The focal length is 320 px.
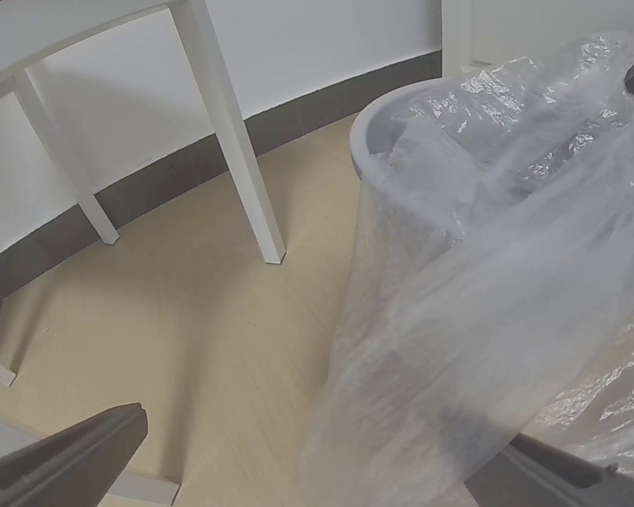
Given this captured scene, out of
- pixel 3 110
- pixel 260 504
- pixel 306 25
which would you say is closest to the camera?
pixel 260 504

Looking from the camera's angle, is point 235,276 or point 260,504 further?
point 235,276

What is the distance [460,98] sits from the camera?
24.8 cm

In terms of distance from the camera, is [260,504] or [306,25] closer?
[260,504]

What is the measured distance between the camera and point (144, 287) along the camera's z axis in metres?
0.481

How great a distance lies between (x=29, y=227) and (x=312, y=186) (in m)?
0.574

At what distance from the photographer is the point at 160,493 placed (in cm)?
24.6

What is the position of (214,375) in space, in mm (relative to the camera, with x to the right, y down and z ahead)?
(-122, 148, 361)

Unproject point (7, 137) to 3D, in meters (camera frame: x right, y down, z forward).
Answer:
(-0.538, -0.206, 0.396)

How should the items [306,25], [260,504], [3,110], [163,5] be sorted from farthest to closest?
[306,25], [3,110], [260,504], [163,5]

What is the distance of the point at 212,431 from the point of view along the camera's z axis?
0.313m

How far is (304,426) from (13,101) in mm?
667

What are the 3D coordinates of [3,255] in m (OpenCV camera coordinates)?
(-0.634, 0.003, 0.478)

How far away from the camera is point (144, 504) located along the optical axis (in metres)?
0.257

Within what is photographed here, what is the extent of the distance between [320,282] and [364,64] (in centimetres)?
59.8

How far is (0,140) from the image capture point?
391 mm

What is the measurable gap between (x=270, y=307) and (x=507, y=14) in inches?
23.50

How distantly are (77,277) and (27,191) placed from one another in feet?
0.638

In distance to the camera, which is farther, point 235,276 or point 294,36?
point 294,36

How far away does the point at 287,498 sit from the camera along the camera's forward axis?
0.842 ft

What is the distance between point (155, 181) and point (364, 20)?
0.607 meters

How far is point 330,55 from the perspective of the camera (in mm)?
673

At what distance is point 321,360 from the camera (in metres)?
0.358
